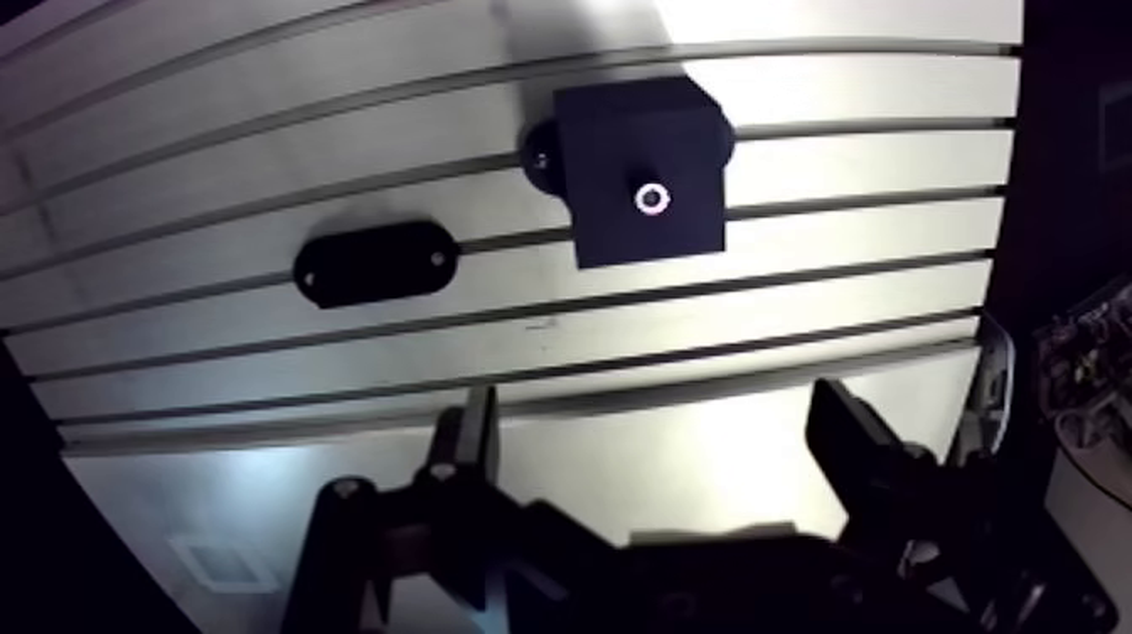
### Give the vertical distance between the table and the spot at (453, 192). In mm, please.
0 millimeters

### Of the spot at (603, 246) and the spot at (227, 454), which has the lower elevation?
the spot at (227, 454)

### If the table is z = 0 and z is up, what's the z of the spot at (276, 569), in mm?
17 millimeters

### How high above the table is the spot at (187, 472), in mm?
16 millimeters

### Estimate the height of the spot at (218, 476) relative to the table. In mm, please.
15 millimeters

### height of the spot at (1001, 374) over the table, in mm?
18 millimeters

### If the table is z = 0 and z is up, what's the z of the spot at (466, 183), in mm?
0 millimeters

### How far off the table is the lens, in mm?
345 millimeters

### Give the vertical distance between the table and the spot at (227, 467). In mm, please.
15 millimeters

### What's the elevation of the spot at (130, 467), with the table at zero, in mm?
16 millimeters

